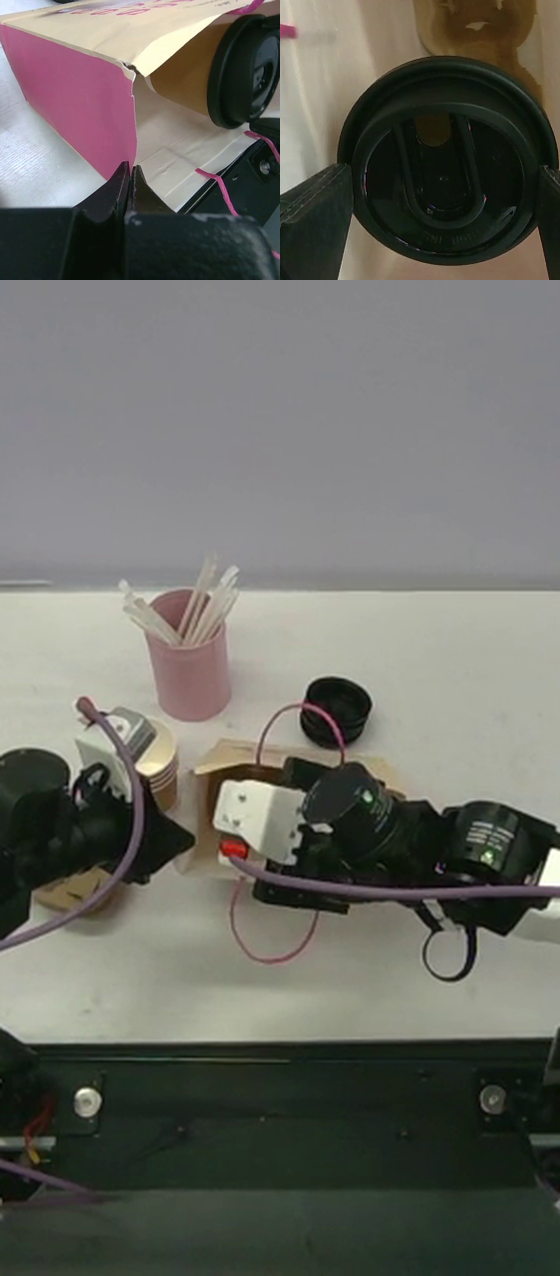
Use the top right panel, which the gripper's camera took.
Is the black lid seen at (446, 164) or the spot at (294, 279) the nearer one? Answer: the spot at (294, 279)
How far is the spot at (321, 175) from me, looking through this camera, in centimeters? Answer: 12.4 centimeters
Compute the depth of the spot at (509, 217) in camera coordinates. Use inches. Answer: 5.8 inches
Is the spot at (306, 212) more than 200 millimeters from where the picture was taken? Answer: no
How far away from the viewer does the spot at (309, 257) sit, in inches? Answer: 3.7 inches
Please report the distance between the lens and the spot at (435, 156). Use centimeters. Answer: 14.7 centimeters
